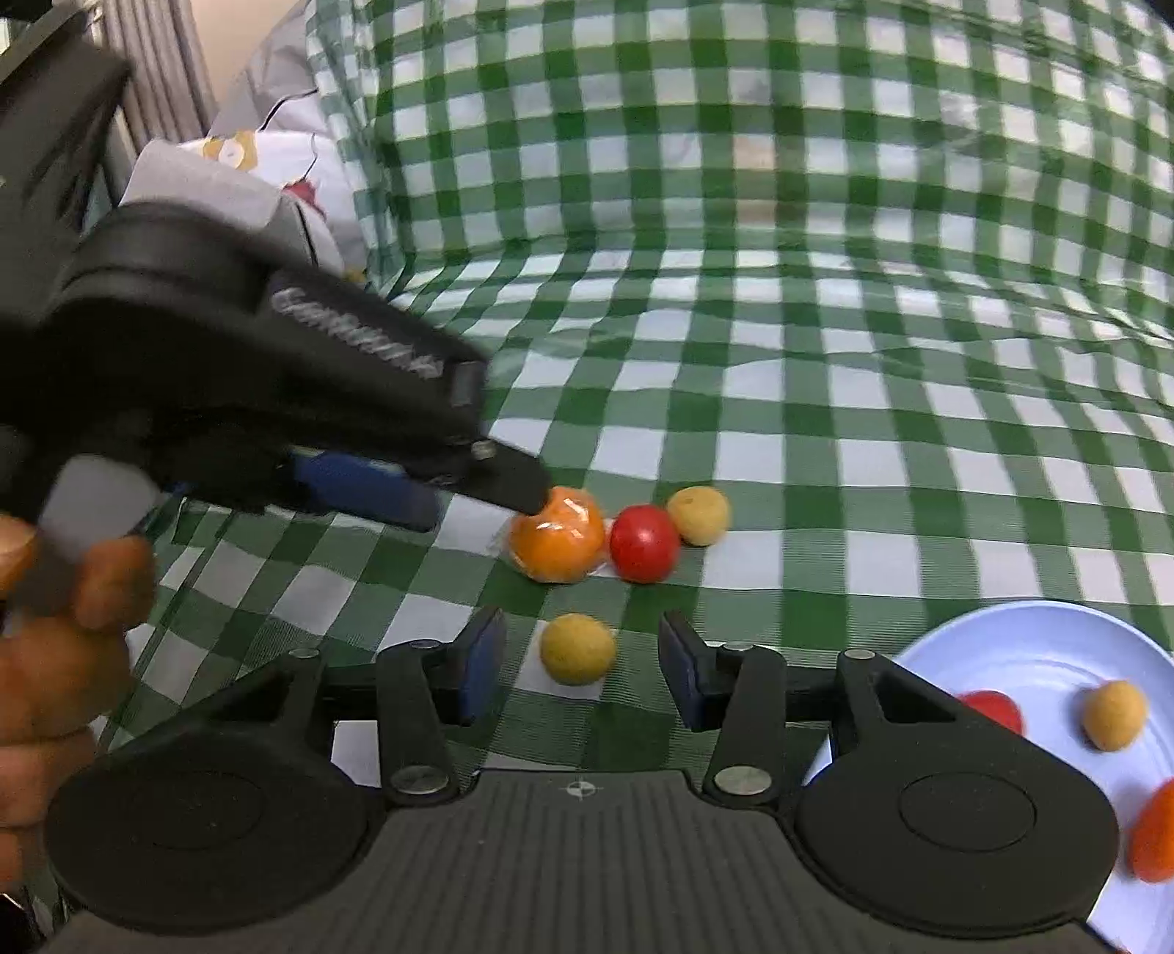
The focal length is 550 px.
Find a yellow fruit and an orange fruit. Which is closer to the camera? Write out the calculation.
Yellow fruit: at (577, 647), depth ≈ 18.4 cm
Orange fruit: at (556, 544), depth ≈ 21.0 cm
Comparison: 18.4 < 21.0
Closer: yellow fruit
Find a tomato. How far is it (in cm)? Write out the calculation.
Pixel: (646, 544)
Opposite edges: (644, 505), (644, 583)
Span in pixels = 583 − 505 = 78 px
Real span ≈ 3.1 cm
Distance from the camera = focal length × real span ÷ span in pixels = 550 × 3.1 ÷ 78 = 21.9 cm
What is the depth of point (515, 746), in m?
0.177
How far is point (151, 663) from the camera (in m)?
0.202
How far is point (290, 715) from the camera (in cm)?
6.6
